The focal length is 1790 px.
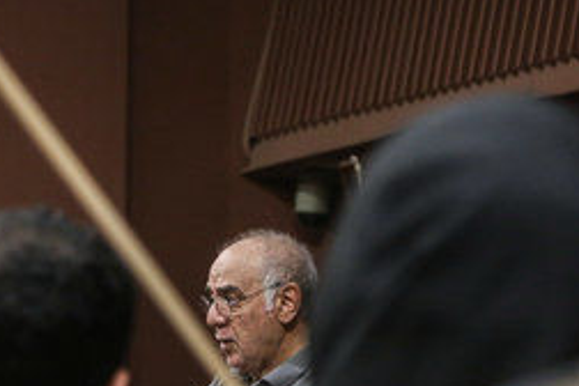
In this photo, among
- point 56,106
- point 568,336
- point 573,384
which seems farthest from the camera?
point 56,106

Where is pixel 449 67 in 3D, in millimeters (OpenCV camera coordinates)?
(598, -469, 6884)

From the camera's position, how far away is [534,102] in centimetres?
116

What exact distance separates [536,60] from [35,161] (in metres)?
1.86

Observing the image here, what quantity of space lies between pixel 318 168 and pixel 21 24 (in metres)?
1.32

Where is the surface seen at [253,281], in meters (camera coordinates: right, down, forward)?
(-0.10, 0.24, 4.89)

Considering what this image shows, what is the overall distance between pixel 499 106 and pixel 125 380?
0.66 meters

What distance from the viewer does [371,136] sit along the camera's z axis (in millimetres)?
6960

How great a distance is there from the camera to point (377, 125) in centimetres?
697

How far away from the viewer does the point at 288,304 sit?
4.85m

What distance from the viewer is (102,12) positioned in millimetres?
6873

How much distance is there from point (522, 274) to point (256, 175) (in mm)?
6134

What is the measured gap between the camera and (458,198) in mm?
1050

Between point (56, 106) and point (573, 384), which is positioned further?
point (56, 106)

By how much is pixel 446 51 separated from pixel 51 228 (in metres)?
5.33

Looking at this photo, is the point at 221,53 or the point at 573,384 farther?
the point at 221,53

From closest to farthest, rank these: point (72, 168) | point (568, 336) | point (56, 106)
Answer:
point (568, 336) < point (72, 168) < point (56, 106)

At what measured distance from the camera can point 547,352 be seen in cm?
99

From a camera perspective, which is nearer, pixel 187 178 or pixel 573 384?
pixel 573 384

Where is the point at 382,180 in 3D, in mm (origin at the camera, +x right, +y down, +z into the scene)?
(57, -8, 1116)

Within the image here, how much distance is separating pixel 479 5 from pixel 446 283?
5900mm

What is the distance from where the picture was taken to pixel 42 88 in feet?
22.0

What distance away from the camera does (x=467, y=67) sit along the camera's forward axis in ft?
22.4
